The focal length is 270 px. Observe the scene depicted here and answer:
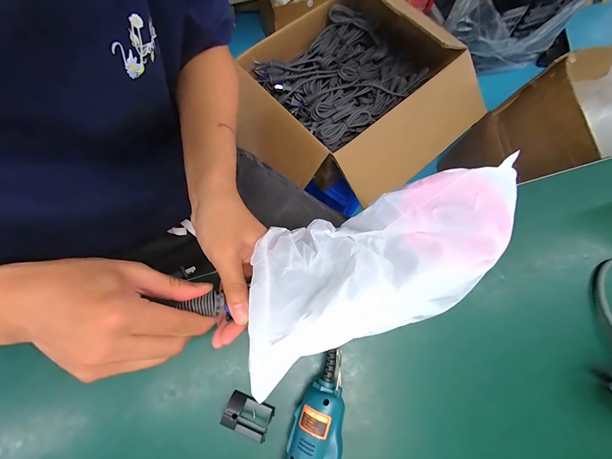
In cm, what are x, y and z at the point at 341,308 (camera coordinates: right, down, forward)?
(2.3, 5.1, 18.0)

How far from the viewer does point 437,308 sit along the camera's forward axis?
21.2 centimetres

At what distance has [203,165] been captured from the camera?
0.270 meters

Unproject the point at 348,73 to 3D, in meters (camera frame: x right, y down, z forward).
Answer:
(0.118, -0.439, 0.772)

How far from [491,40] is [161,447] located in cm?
149.9

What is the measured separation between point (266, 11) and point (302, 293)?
1.295m

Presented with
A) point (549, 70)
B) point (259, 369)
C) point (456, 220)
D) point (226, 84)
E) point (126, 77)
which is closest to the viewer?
point (259, 369)

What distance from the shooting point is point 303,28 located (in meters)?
0.833

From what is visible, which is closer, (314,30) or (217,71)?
(217,71)

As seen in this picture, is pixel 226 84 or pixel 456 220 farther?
pixel 226 84

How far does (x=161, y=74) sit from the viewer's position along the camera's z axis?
29.1 cm

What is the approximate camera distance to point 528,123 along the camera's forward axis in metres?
0.765

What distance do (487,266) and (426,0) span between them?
1350 millimetres

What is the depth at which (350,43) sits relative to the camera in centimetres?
81.0

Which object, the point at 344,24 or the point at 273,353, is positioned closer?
the point at 273,353

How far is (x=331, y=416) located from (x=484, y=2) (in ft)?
4.648

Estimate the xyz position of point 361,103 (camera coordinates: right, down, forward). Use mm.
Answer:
(165, -373, 812)

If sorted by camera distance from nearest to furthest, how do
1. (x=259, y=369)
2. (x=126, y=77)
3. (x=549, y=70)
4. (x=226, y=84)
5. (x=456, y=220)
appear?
(x=259, y=369), (x=456, y=220), (x=126, y=77), (x=226, y=84), (x=549, y=70)

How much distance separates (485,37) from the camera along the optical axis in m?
1.069

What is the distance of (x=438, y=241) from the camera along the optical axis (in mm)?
196

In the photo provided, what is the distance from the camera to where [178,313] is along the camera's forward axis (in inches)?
8.29

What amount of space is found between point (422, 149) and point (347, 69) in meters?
0.440

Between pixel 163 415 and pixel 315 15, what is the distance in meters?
0.983
